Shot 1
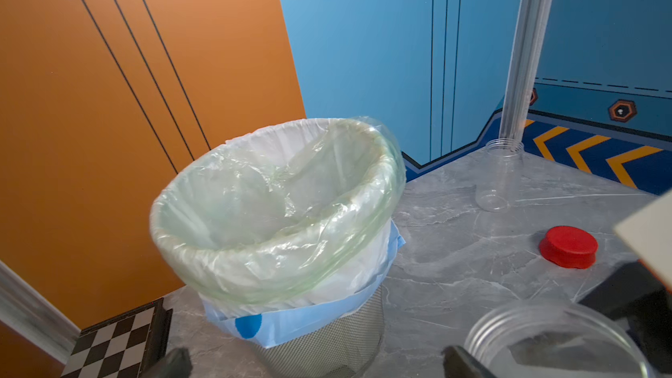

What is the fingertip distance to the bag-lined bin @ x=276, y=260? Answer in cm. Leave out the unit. 10
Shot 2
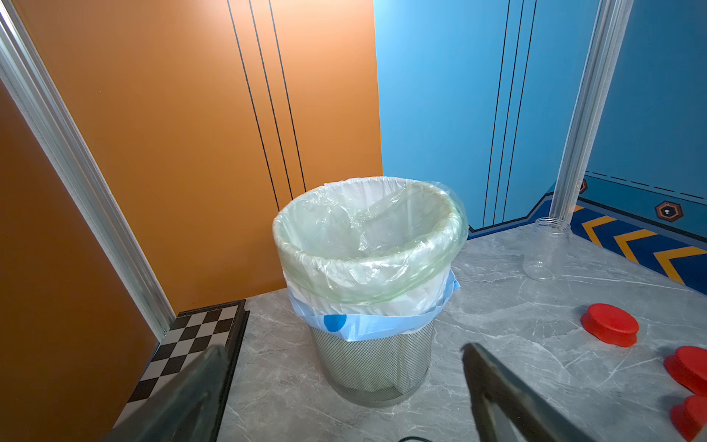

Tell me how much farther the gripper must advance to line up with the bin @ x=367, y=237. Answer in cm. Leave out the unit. 36
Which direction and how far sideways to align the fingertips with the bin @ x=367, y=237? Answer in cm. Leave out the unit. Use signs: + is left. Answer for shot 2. -4
